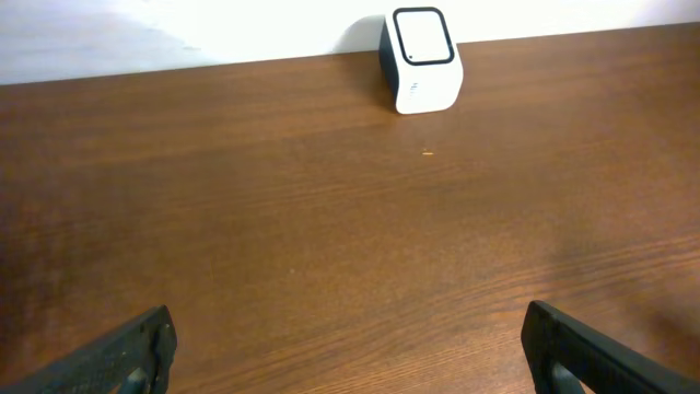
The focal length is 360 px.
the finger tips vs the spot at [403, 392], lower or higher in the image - Higher.
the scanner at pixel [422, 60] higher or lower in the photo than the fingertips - Higher.
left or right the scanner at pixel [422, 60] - Right.
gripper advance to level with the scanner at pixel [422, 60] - 41.4 cm.
